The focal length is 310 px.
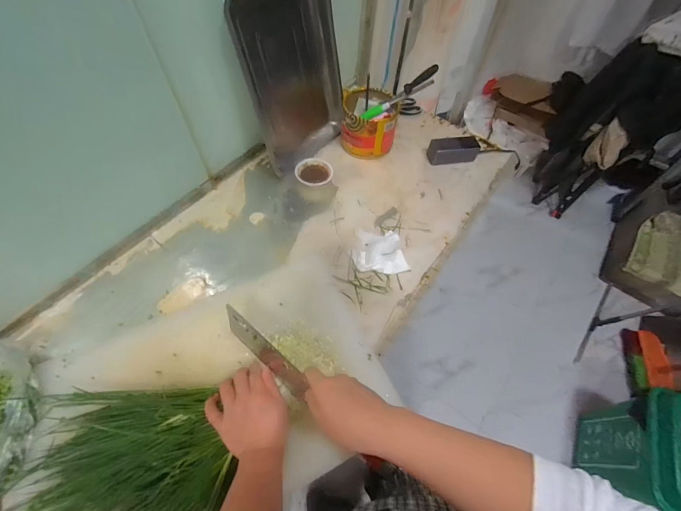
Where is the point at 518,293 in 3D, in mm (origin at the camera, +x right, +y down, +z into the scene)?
(843, 180, 1458)

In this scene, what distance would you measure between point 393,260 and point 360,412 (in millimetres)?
365

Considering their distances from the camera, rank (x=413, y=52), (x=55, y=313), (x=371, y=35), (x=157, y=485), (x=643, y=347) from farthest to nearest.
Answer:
(x=643, y=347), (x=413, y=52), (x=371, y=35), (x=55, y=313), (x=157, y=485)

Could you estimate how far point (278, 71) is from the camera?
0.688 metres

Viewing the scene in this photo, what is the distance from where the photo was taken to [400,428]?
0.318 metres

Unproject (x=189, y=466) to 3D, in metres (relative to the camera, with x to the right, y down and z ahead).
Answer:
(-0.200, 0.280, 0.409)

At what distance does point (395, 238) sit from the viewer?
26.30 inches

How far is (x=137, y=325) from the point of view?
1.831 ft

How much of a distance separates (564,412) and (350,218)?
118.2cm

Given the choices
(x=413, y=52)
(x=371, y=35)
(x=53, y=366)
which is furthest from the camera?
(x=413, y=52)

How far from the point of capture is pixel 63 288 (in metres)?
0.584

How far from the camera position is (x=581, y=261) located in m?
1.453

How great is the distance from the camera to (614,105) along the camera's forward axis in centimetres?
127.2

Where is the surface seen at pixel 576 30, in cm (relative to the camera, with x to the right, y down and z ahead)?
(106.9, -101.9, 139.3)

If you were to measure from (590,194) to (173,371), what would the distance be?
201.1cm

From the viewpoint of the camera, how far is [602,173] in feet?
5.339

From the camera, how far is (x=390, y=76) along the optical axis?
40.16 inches

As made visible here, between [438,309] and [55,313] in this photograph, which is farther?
[438,309]

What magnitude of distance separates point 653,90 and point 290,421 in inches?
67.05

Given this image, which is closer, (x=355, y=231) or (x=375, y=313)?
(x=375, y=313)

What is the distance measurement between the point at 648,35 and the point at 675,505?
1534 millimetres

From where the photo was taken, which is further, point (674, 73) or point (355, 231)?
point (674, 73)

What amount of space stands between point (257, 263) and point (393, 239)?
0.960ft
